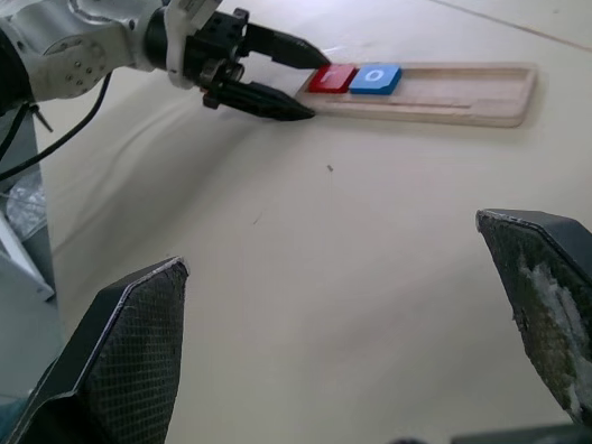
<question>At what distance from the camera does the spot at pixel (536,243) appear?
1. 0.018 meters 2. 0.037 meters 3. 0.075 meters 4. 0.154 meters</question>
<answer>3.</answer>
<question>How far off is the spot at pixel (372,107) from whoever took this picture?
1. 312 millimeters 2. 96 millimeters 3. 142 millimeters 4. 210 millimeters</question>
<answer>1.</answer>
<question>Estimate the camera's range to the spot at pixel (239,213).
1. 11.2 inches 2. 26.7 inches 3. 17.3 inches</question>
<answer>1.</answer>
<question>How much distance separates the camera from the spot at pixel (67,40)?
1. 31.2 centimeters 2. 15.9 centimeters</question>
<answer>1.</answer>
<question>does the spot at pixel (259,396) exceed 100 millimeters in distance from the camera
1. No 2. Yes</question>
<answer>2.</answer>
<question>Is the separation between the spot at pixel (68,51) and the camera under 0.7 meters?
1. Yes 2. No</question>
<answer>1.</answer>
